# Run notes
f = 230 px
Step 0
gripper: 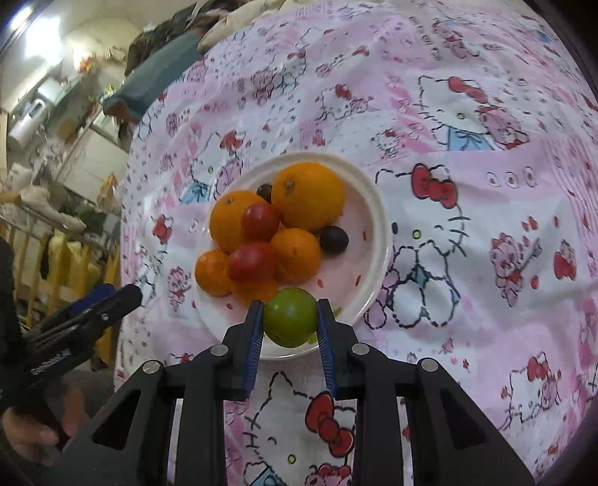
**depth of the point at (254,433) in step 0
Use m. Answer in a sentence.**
The point at (254,433) in step 0 appears at a camera distance of 0.155 metres.

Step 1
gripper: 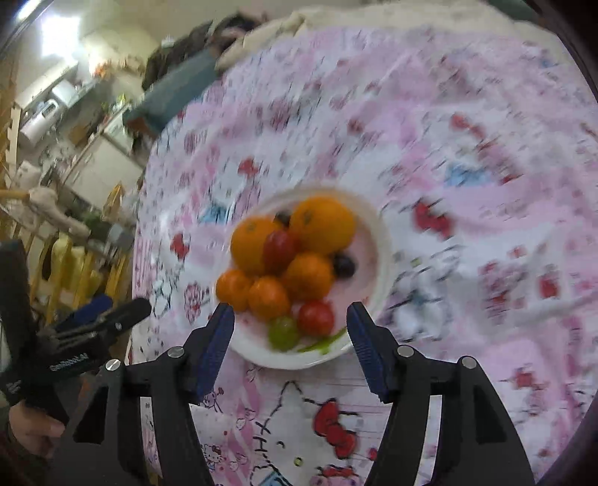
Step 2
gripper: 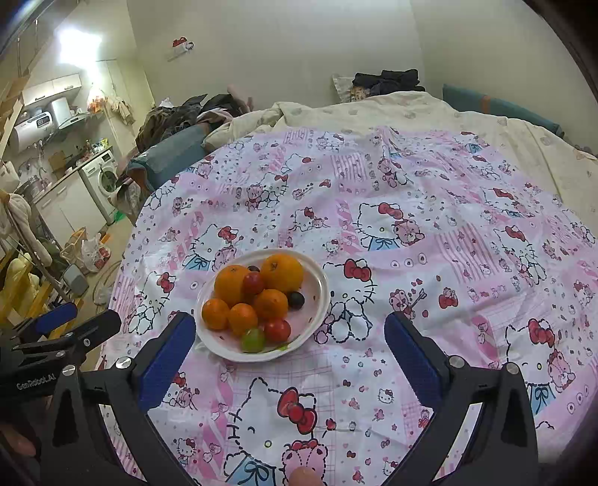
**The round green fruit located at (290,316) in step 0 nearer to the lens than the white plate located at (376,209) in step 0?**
Yes

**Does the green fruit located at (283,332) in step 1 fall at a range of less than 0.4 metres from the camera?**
Yes

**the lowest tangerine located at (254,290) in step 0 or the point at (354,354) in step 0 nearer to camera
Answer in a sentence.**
Comparing the lowest tangerine located at (254,290) in step 0 and the point at (354,354) in step 0, the smaller distance from the camera belongs to the point at (354,354) in step 0.

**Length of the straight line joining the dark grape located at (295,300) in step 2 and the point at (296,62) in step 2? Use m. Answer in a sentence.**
Measured point to point, the dark grape located at (295,300) in step 2 and the point at (296,62) in step 2 are 1.574 metres apart.

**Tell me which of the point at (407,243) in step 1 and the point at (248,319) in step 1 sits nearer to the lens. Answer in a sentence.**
Depth-wise, of the point at (407,243) in step 1 and the point at (248,319) in step 1, the nearer is the point at (407,243) in step 1.

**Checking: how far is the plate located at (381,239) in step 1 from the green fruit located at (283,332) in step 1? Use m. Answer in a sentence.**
Measured in 3D, the distance from the plate located at (381,239) in step 1 to the green fruit located at (283,332) in step 1 is 0.119 metres.

